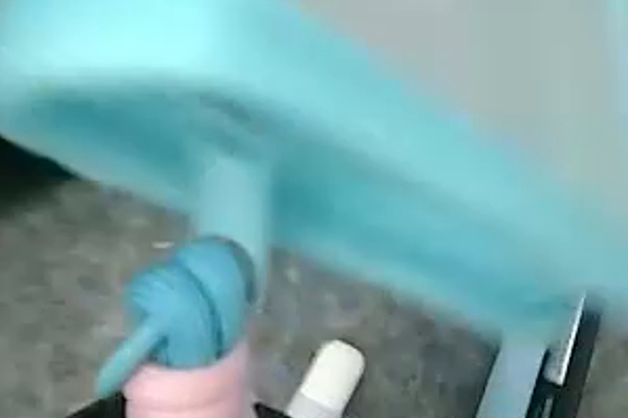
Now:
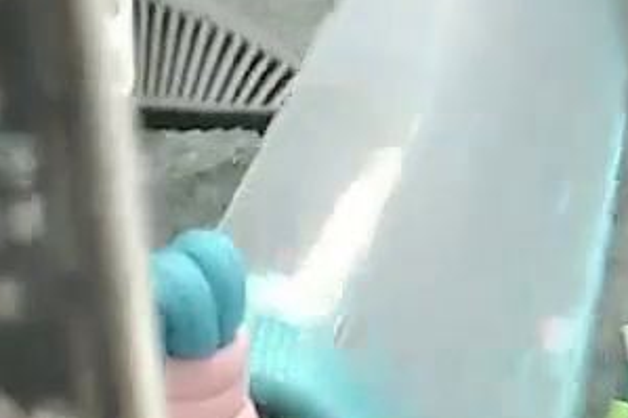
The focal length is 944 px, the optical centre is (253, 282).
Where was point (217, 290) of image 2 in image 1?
moved
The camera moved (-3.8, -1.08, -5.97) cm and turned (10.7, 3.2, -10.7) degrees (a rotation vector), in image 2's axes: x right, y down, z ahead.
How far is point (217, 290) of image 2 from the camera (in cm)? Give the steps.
Match in image 1: it moved, so can't triangulate
Estimated depth ≈ 11.8 cm
